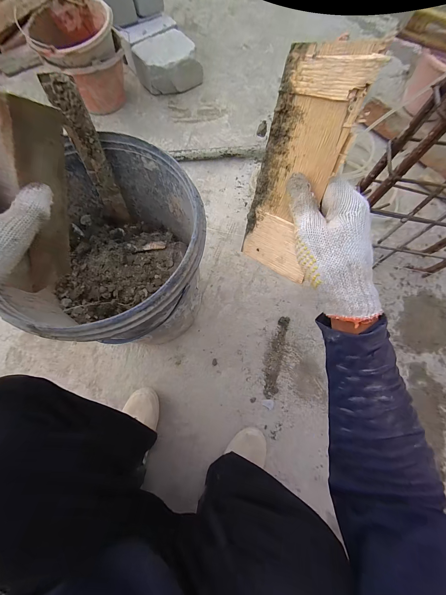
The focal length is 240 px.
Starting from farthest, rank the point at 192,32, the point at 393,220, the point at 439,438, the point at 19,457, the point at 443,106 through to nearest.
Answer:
the point at 192,32 → the point at 393,220 → the point at 439,438 → the point at 443,106 → the point at 19,457

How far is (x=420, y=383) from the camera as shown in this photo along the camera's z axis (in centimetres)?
62.8

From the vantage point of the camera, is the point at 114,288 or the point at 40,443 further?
the point at 114,288

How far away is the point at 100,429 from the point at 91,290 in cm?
23.8

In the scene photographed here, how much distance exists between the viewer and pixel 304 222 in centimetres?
22.6

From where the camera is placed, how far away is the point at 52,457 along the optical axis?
1.101 ft

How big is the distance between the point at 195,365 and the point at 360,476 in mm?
434

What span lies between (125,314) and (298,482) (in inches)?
22.72

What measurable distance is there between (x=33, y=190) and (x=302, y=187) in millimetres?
246

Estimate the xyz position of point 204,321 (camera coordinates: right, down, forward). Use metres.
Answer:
(-0.051, 0.067, 0.655)

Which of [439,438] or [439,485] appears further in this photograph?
[439,438]

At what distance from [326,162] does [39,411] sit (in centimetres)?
45.7

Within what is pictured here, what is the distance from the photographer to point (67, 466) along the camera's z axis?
1.141 feet

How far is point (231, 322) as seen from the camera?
0.660 m

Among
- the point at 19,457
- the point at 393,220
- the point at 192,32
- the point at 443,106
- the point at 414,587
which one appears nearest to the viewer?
the point at 414,587

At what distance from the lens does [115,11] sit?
0.777 metres

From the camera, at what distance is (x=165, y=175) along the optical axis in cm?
38.9

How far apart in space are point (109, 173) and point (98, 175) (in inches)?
0.72

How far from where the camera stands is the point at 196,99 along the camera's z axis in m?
0.867

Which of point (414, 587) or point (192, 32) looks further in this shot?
point (192, 32)

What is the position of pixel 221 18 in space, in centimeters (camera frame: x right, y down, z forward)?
(-0.8, -117.6, 100.1)

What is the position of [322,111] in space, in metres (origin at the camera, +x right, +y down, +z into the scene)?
(0.090, -0.169, 0.215)

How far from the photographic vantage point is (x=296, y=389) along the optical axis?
615mm
